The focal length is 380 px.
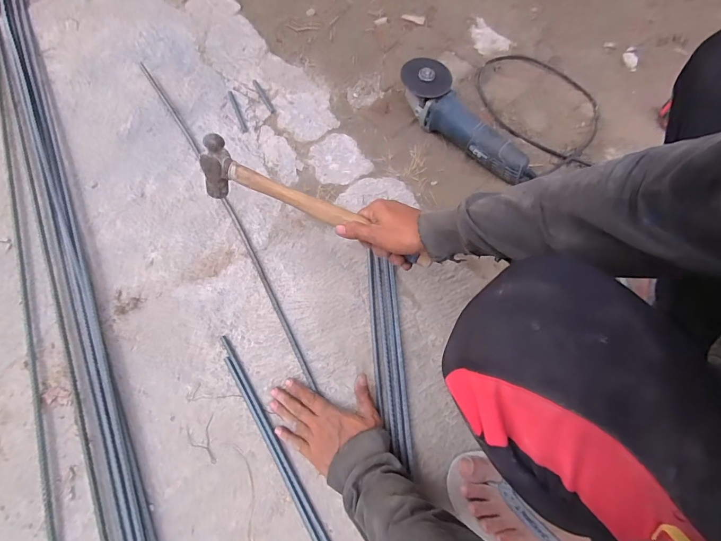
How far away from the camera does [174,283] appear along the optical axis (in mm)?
656

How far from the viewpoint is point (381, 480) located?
449 mm

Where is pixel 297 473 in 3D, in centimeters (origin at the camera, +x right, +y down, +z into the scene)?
(-8.9, 28.8, 53.7)

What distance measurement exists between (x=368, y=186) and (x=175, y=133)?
1.371 ft

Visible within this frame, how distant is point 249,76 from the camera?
0.83m

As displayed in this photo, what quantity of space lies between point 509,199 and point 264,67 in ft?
2.23

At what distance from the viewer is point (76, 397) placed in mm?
587

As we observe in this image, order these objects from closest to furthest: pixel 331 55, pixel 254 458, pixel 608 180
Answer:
pixel 608 180 → pixel 254 458 → pixel 331 55

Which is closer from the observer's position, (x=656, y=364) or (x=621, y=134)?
(x=656, y=364)

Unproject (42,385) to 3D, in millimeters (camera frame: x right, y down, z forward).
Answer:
(-504, 182, 599)

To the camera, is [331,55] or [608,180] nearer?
[608,180]

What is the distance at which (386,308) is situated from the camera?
62.6 centimetres

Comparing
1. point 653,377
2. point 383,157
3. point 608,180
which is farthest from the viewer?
point 383,157

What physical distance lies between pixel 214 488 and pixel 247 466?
52 millimetres

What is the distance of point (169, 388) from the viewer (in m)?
0.59

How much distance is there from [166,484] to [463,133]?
0.75m

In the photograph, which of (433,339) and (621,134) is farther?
(621,134)

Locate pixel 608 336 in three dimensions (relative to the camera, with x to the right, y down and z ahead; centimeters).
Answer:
(13.0, 3.5, 19.8)

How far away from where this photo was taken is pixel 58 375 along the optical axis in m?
0.60

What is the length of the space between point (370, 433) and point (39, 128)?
0.90 meters

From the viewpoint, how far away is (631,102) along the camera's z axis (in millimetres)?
798

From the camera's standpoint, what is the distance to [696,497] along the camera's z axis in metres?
0.21

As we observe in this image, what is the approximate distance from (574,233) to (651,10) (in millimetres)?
970
